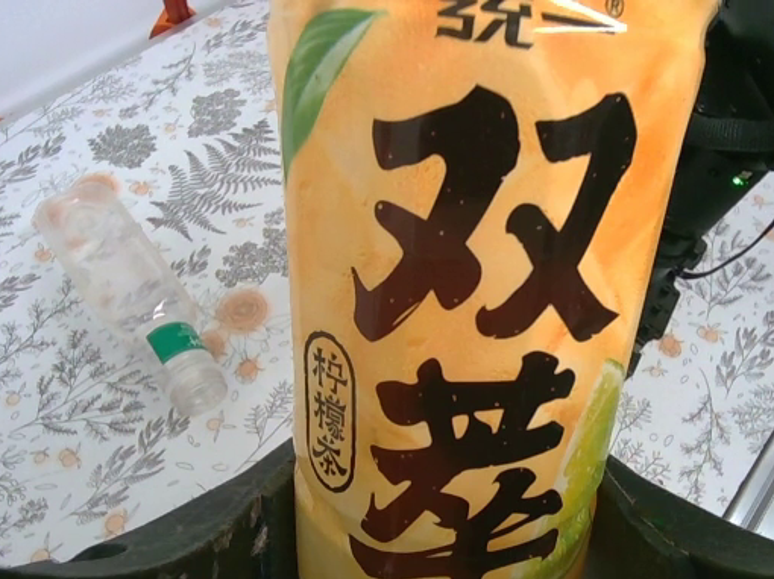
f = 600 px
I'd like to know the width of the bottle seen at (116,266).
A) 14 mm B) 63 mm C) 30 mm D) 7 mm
B)
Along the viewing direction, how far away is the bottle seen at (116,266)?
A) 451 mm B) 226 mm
A)
